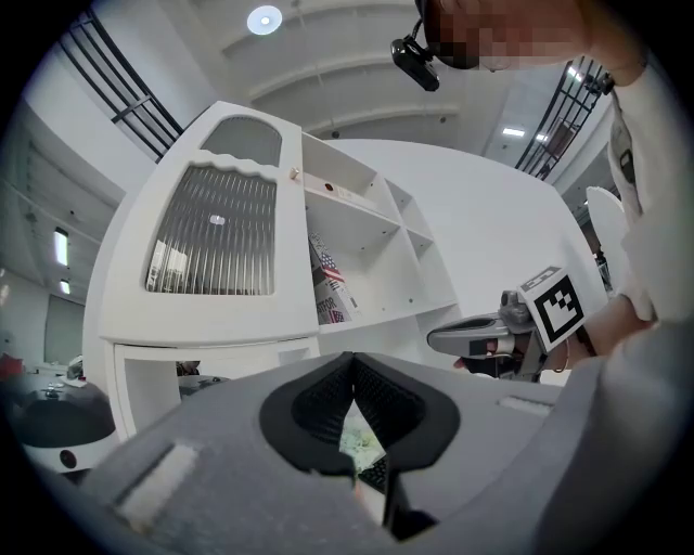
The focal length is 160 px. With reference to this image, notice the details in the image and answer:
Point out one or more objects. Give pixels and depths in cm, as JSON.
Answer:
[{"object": "flag book", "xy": [332, 285], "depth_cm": 39.8}]

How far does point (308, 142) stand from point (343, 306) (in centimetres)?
59.0

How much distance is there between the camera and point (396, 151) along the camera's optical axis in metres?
1.37

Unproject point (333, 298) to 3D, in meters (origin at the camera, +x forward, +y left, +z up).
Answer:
(0.410, 0.037, -0.058)

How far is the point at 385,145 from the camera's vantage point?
144.6 cm

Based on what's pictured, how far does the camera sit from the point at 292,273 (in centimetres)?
24.5

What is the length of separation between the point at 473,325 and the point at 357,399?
0.616ft

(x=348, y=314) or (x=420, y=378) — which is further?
(x=348, y=314)

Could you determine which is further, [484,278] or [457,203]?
[457,203]

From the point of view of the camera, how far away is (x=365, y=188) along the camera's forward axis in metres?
0.75

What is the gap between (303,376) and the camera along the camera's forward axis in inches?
2.97

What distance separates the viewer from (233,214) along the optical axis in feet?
0.75

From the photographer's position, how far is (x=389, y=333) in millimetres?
798

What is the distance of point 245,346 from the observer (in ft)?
0.59

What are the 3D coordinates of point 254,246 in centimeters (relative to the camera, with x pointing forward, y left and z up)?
(23.2, 14.6, 4.5)

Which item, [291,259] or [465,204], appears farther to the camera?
[465,204]

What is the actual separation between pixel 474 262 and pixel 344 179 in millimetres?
861

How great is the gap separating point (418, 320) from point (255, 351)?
0.82 metres
